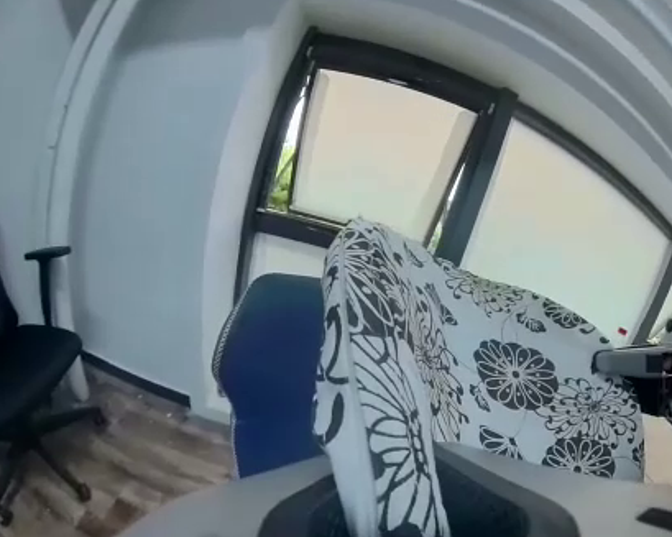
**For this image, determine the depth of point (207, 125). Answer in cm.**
69.5 cm.

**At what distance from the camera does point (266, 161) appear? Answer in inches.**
38.1 in.

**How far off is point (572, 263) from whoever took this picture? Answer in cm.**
85.5 cm.

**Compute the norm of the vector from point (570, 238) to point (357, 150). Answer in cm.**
108.5 cm.

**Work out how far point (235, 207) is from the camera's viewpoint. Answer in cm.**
89.1 cm.

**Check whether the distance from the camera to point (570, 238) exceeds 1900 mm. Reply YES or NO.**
NO.

